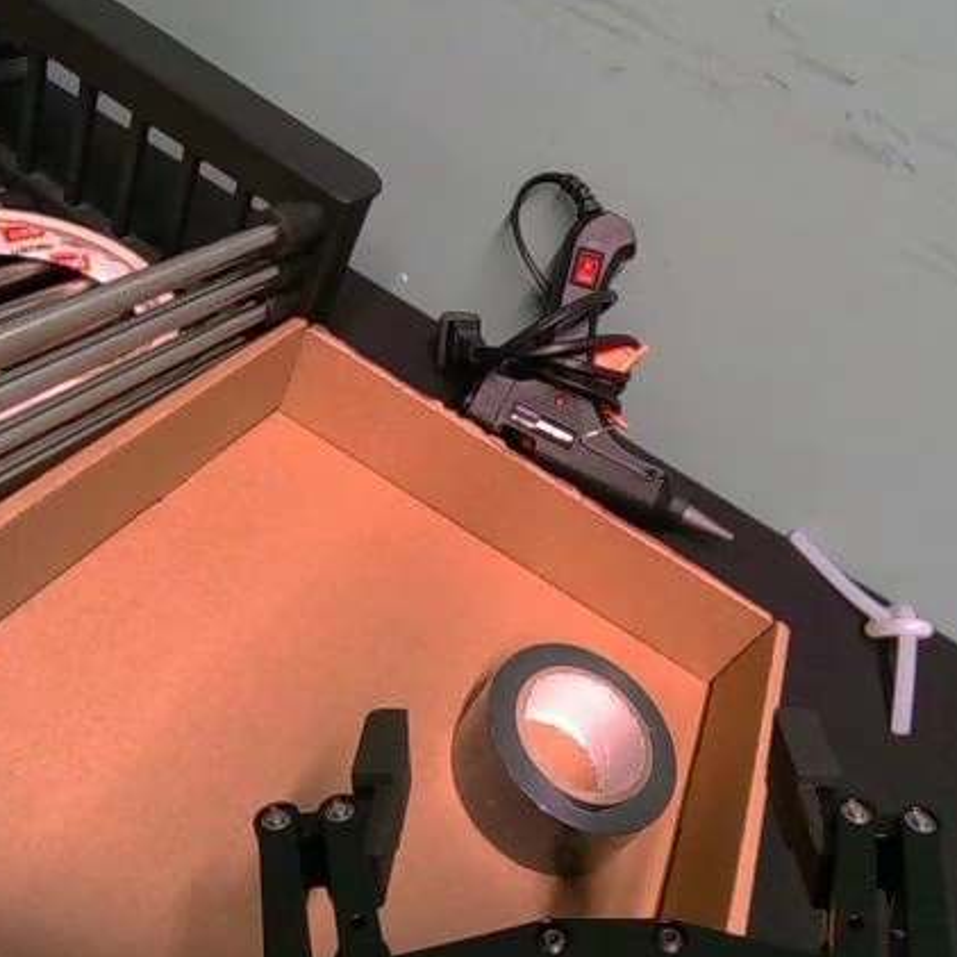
Looking at the picture, what's the actual width of the roll located at [562, 744]? -> 6 cm
How far into the scene is the brown box, counting from the camera? -> 24 cm
From this vantage point, how far off is the roll located at [562, 744]? -> 27 cm
